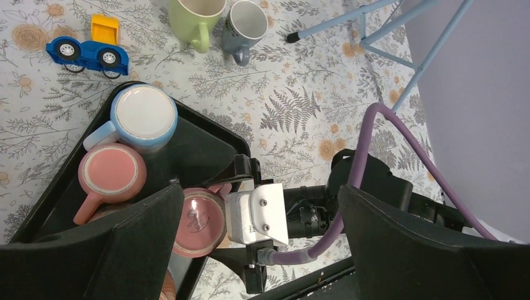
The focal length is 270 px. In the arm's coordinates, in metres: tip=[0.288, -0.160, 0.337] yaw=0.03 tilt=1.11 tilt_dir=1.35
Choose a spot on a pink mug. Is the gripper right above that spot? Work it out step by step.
Pink mug: at (111, 171)
Going straight down, the gripper lands at: (173, 194)
Offset right in the picture ≈ -0.086 m
Offset up in the picture ≈ 0.025 m
Picture right, in the arm's axes = (cos(yaw), sin(yaw)) = (cos(0.03), sin(0.03)) = (1.000, 0.030)
Picture up, in the arm's axes = (-sin(yaw), cos(yaw)) = (-0.030, 1.000)
Move = offset right × picture right + offset up × picture up = -0.086 × (1.000, 0.030) + 0.025 × (-0.030, 1.000) = (-0.087, 0.022) m
New position = tip + move = (0.288, -0.160) + (-0.087, 0.022) = (0.201, -0.138) m
Distance to move = √((-0.087)² + 0.022²) = 0.090 m
Lined up (within 0.02 m)? 0.090 ≥ 0.02, so no
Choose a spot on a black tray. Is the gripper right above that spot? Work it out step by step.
Black tray: at (184, 162)
Going straight down, the gripper lands at: (173, 194)
Offset right in the picture ≈ 0.015 m
Offset up in the picture ≈ 0.055 m
Picture right, in the arm's axes = (cos(yaw), sin(yaw)) = (cos(0.03), sin(0.03)) = (1.000, 0.030)
Picture up, in the arm's axes = (-sin(yaw), cos(yaw)) = (-0.030, 1.000)
Move = offset right × picture right + offset up × picture up = 0.015 × (1.000, 0.030) + 0.055 × (-0.030, 1.000) = (0.013, 0.055) m
New position = tip + move = (0.288, -0.160) + (0.013, 0.055) = (0.301, -0.105) m
Distance to move = √(0.013² + 0.055²) = 0.057 m
Lined up (within 0.02 m)? 0.057 ≥ 0.02, so no
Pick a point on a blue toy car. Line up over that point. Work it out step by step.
Blue toy car: at (94, 55)
Going straight down, the gripper lands at: (173, 194)
Offset right in the picture ≈ -0.124 m
Offset up in the picture ≈ 0.185 m
Picture right, in the arm's axes = (cos(yaw), sin(yaw)) = (cos(0.03), sin(0.03)) = (1.000, 0.030)
Picture up, in the arm's axes = (-sin(yaw), cos(yaw)) = (-0.030, 1.000)
Move = offset right × picture right + offset up × picture up = -0.124 × (1.000, 0.030) + 0.185 × (-0.030, 1.000) = (-0.130, 0.181) m
New position = tip + move = (0.288, -0.160) + (-0.130, 0.181) = (0.158, 0.021) m
Distance to move = √((-0.130)² + 0.181²) = 0.223 m
Lined up to begin with (within 0.02 m)? 0.223 ≥ 0.02, so no
